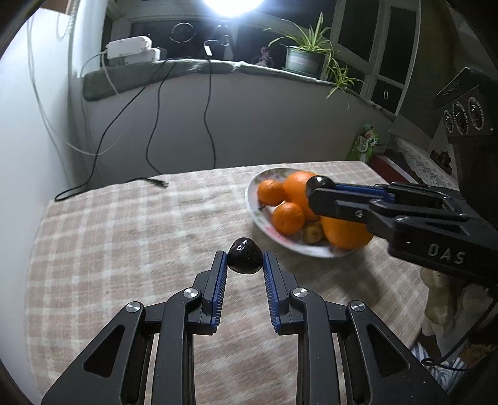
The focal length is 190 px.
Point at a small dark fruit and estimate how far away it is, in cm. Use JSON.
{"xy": [244, 256], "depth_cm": 11.8}
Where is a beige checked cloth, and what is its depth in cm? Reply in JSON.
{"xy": [124, 237], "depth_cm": 20.4}
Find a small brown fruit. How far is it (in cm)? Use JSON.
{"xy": [313, 232], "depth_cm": 22.8}
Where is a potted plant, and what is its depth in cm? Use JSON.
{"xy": [303, 59], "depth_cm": 52.9}
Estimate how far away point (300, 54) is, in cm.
51.8
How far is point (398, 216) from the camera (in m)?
0.070
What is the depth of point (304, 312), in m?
0.067
